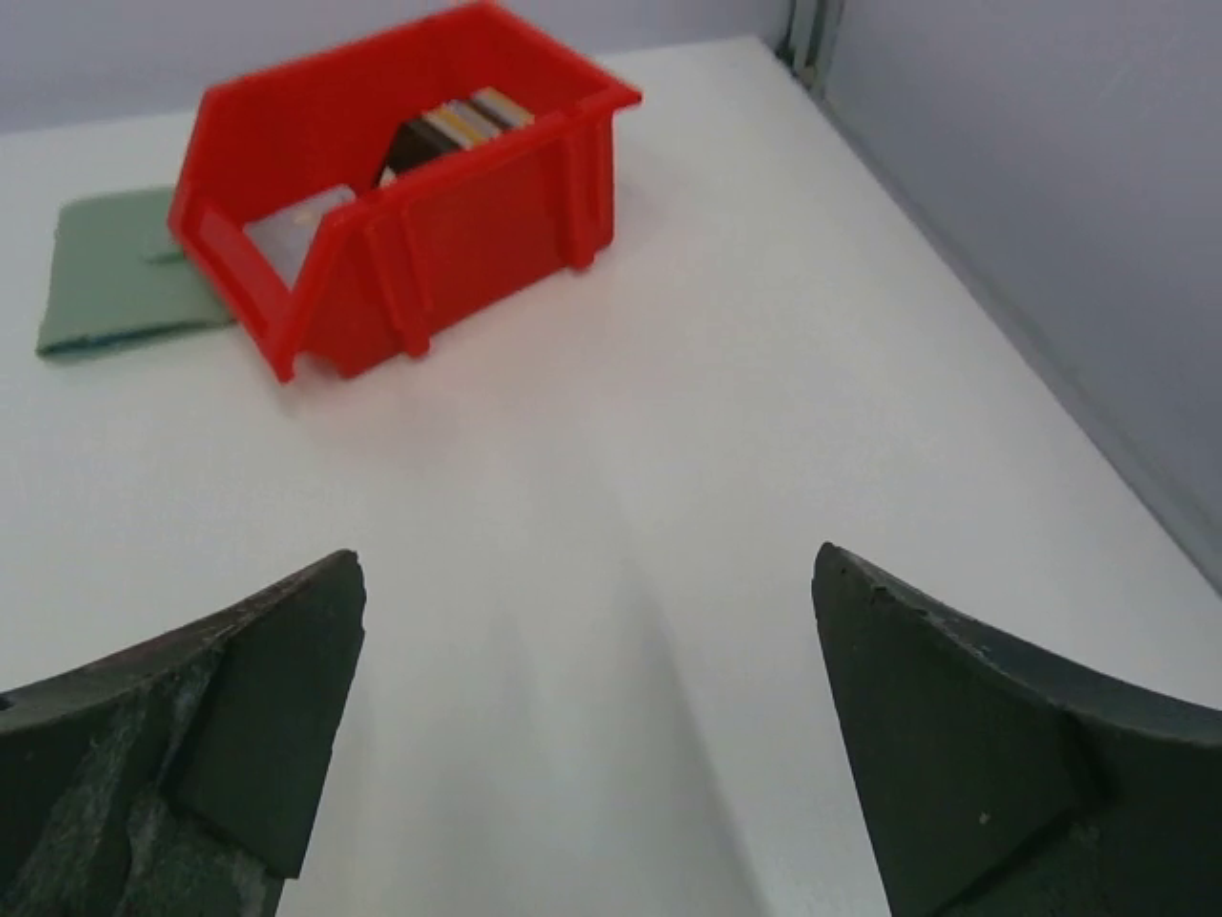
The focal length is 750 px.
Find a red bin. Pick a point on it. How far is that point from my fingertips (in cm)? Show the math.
Where the fingertips would meet: pixel (592, 566), depth ≈ 14.9 cm
Red bin: pixel (478, 201), depth ≈ 29.5 cm
Ahead = object depth - fingertip depth = 29.5 - 14.9 = 14.6 cm
Right of the fingertips ≈ -4.9 cm
Down from the fingertips ≈ -12.4 cm
Distance = √(ahead² + right² + down²) = √(14.6² + (-4.9)² + (-12.4)²) = 19.8 cm
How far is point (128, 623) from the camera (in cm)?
24.5
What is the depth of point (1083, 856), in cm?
6.8
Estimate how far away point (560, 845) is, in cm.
20.6
